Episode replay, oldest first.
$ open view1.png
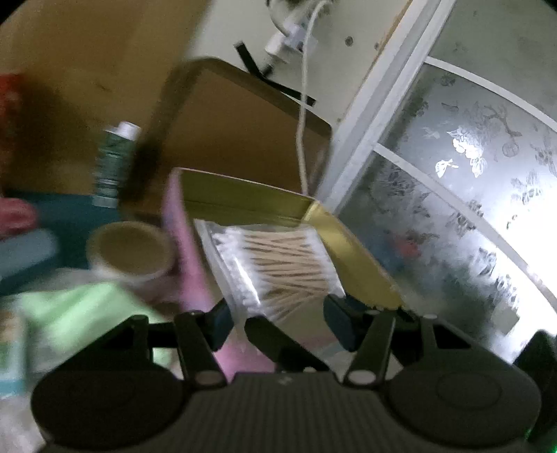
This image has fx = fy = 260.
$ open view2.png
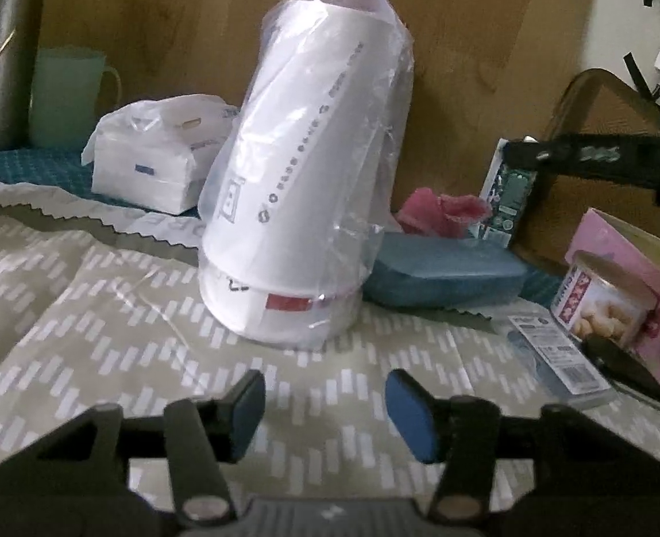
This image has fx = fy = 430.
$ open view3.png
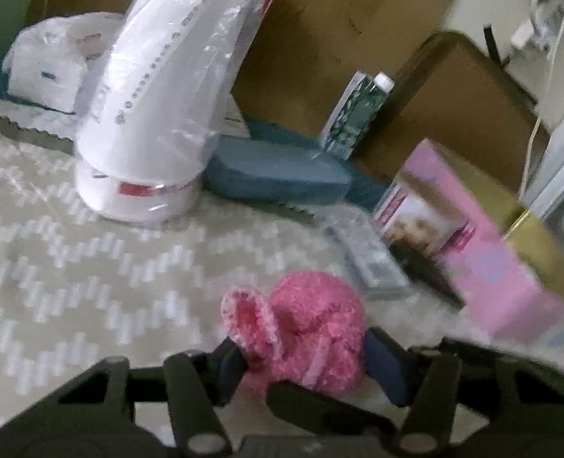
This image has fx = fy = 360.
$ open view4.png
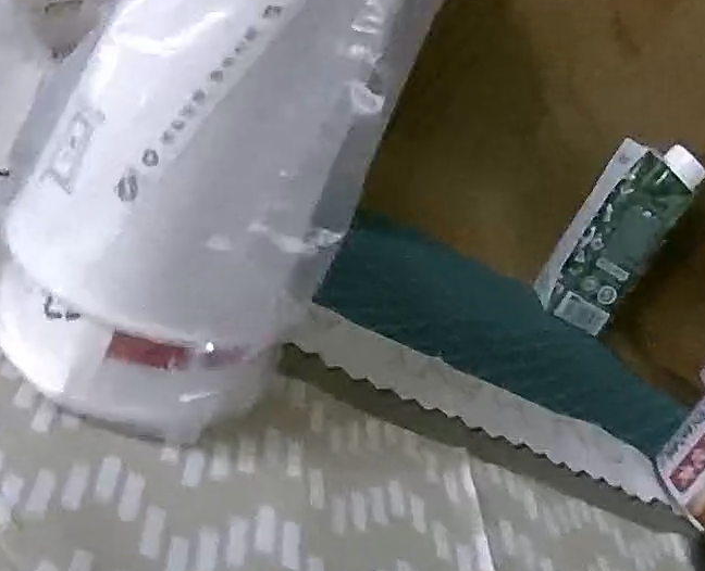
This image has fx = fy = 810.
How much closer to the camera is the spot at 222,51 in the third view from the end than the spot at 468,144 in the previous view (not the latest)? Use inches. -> 4.9 inches
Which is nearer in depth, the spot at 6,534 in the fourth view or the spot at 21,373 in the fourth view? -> the spot at 6,534 in the fourth view
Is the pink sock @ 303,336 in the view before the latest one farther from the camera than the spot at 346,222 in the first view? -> no
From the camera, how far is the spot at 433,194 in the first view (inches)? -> 18.3 inches
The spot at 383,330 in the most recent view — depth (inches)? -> 12.7 inches
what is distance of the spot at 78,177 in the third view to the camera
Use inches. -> 7.1 inches
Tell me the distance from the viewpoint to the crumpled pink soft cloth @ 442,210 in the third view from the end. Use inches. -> 12.1 inches
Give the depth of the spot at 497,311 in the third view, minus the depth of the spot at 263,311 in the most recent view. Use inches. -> 3.0 inches
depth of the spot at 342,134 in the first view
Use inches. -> 22.7 inches
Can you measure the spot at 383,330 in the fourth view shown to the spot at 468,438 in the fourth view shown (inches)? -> 2.5 inches
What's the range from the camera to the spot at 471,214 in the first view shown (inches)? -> 15.8 inches
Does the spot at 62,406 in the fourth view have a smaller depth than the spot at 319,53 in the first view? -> yes
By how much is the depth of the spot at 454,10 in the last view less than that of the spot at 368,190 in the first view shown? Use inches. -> 4.7 inches
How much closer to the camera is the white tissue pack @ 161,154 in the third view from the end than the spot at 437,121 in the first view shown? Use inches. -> 7.1 inches
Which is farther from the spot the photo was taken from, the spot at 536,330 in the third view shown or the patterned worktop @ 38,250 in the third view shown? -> the spot at 536,330 in the third view shown
